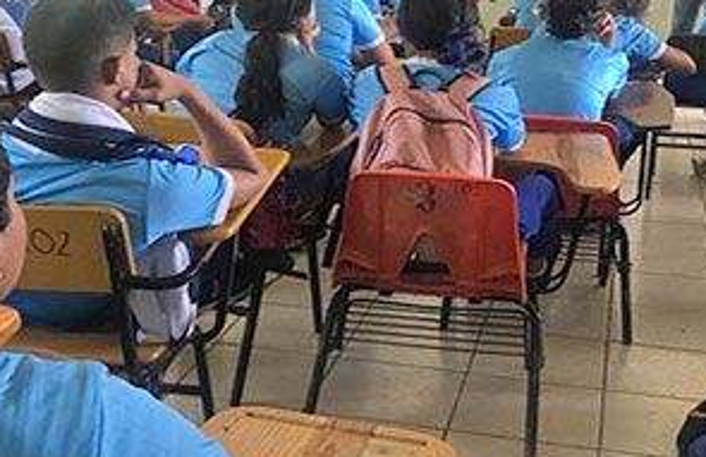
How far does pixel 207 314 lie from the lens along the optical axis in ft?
11.1

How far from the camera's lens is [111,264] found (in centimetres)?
184

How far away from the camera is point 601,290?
3.72 m

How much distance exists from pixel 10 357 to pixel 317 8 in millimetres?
3373

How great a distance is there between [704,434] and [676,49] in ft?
7.63

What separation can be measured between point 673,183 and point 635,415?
8.23 feet

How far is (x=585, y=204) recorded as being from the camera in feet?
8.93

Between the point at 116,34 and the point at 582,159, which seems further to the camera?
the point at 582,159

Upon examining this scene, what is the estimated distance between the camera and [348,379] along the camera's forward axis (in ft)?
9.97

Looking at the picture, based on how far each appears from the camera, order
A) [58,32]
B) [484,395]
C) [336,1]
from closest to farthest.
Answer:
[58,32] → [484,395] → [336,1]

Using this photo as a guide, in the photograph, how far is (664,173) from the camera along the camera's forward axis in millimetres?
5327

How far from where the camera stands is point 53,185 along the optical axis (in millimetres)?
1947

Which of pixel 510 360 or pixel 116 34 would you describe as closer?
pixel 116 34

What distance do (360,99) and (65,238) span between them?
1.35 m

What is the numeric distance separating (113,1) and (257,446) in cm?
112

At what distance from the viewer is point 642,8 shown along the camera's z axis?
468cm

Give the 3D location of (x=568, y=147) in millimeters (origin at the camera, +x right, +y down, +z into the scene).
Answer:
(556, -211, 2802)

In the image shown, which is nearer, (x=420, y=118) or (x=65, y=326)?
(x=65, y=326)

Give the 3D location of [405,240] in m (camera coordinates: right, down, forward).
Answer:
(0.12, 0.03, 2.50)

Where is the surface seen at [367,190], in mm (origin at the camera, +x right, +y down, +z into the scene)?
(32, -87, 2451)

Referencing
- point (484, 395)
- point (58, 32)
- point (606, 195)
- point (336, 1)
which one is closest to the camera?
point (58, 32)

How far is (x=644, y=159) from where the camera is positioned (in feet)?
15.7

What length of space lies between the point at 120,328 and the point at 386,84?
3.32 ft
